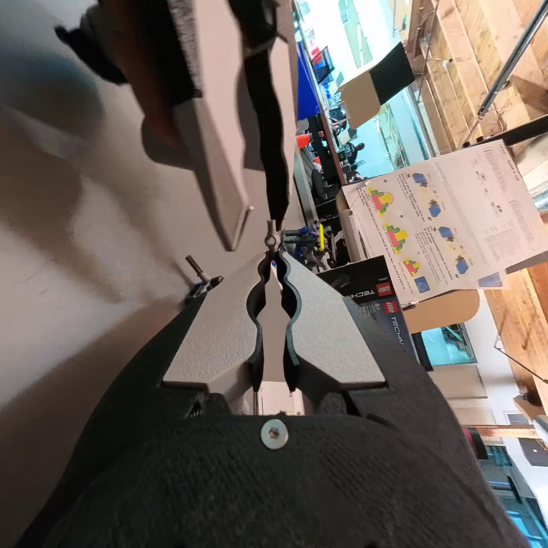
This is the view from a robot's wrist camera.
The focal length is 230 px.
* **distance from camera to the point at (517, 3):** 3.22 metres
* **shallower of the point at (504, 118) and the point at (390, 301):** The point at (390, 301)
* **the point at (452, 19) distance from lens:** 4.58 metres
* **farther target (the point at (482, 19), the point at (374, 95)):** The point at (482, 19)
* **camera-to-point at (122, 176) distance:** 0.15 metres
